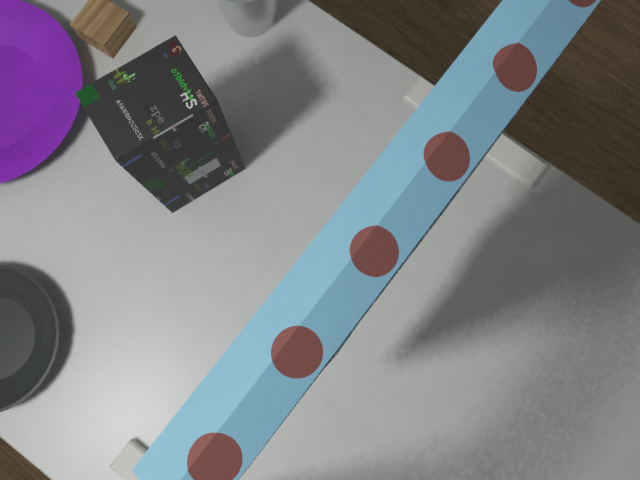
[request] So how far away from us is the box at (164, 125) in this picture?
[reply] Roughly 0.428 meters
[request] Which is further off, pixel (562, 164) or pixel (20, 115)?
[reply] Pixel (562, 164)
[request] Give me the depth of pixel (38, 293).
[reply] Roughly 0.555 meters
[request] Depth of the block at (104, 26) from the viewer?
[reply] Roughly 0.596 meters
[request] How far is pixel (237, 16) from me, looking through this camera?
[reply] Roughly 0.573 meters
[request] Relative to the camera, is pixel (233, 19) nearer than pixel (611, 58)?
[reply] Yes
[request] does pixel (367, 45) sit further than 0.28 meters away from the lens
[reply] Yes
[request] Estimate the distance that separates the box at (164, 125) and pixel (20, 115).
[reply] Roughly 0.268 meters
